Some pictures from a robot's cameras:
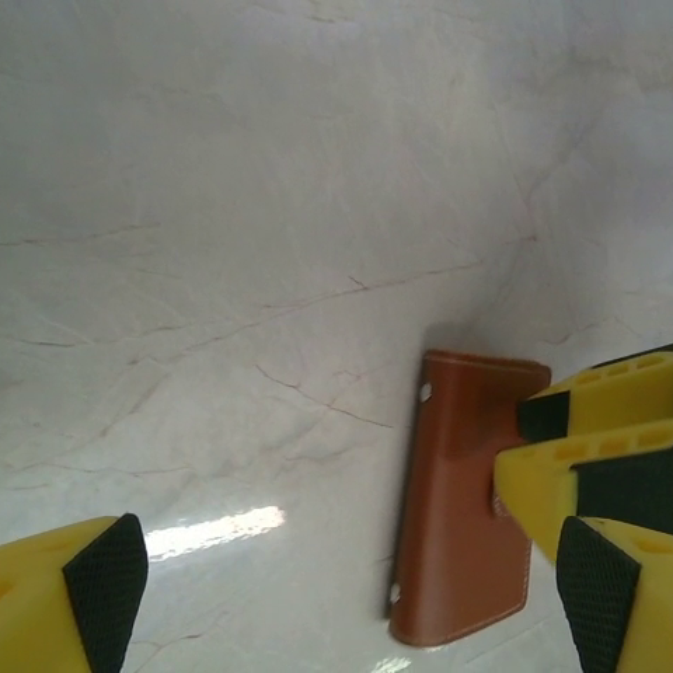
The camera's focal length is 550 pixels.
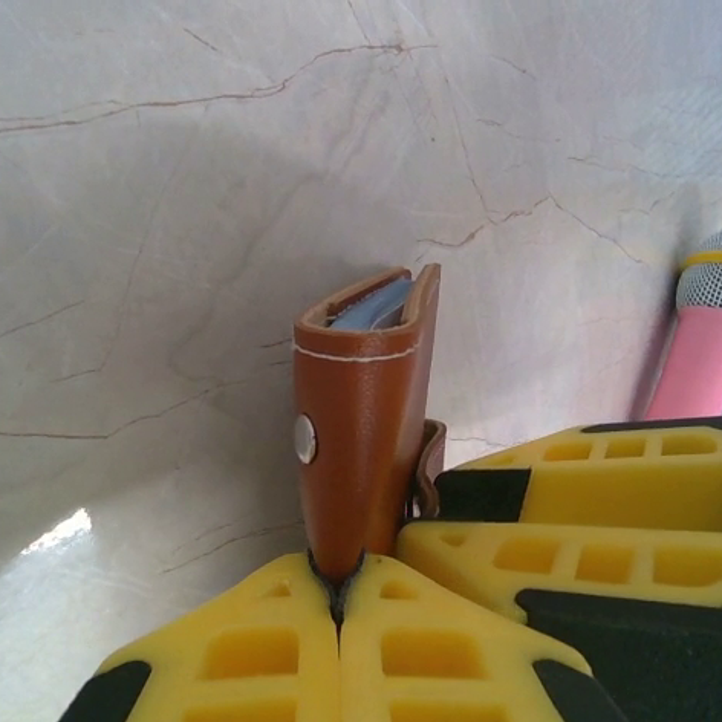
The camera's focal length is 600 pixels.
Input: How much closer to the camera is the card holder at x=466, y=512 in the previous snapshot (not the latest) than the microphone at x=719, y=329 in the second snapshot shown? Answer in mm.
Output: 62
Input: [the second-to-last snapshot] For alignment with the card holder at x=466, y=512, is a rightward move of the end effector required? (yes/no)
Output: Yes.
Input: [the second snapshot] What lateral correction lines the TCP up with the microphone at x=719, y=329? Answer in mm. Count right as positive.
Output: 171
